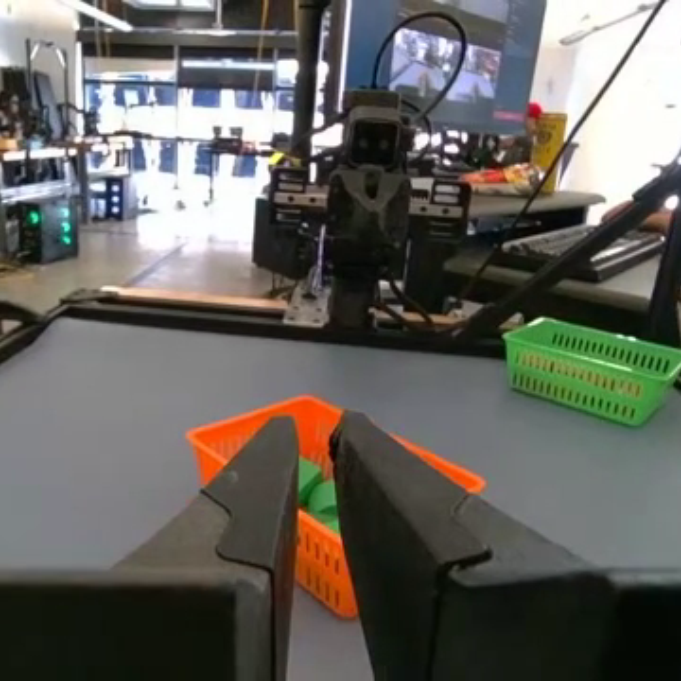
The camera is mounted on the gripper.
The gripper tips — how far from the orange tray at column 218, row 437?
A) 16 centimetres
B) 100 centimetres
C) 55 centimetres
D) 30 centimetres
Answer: D
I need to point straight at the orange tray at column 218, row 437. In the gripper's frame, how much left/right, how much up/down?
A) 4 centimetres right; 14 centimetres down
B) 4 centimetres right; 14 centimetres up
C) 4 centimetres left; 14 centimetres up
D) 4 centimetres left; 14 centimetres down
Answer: D
